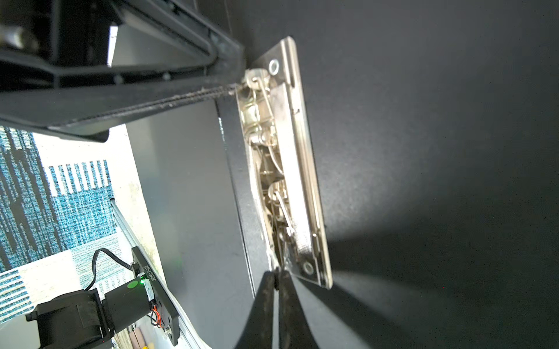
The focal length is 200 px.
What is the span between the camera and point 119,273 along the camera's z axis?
2.013 ft

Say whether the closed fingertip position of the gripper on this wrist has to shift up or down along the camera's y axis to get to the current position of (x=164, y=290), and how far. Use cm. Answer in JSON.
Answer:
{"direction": "down", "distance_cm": 13.2}

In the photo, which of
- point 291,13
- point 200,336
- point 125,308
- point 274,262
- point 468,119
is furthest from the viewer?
point 125,308

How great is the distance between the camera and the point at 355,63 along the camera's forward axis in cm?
6.1

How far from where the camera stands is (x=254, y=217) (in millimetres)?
118

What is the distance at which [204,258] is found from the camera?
0.574 feet

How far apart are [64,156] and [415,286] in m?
0.677

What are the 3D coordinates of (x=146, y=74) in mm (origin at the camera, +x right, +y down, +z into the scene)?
(-50, -36, 76)

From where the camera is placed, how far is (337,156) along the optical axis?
0.075 metres

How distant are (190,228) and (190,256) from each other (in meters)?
0.038

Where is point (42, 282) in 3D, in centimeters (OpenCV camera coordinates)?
(-58.2, 25.8, 48.9)

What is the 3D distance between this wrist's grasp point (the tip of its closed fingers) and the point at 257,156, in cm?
5.9

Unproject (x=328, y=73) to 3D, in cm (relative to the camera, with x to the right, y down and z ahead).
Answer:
(1.8, -3.2, 6.8)

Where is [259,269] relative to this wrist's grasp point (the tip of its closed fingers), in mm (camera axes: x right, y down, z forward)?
(-10, 8, 33)

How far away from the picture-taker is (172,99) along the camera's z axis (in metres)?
0.082

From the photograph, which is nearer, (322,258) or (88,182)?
(322,258)

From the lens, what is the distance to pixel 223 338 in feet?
0.622

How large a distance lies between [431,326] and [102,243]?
0.753m

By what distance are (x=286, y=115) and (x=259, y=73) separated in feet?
0.070

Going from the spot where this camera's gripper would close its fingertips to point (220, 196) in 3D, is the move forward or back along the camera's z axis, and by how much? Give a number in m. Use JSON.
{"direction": "forward", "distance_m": 0.040}

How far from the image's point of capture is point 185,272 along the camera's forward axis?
22.6 centimetres

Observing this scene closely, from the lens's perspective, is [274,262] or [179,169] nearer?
[274,262]

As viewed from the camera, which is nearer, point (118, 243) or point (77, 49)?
point (77, 49)

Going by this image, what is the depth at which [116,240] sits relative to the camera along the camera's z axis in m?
0.585

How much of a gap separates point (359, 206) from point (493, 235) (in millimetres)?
34

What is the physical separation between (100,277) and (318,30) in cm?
81.2

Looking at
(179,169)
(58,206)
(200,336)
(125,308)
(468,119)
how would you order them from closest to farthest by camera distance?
(468,119)
(179,169)
(200,336)
(125,308)
(58,206)
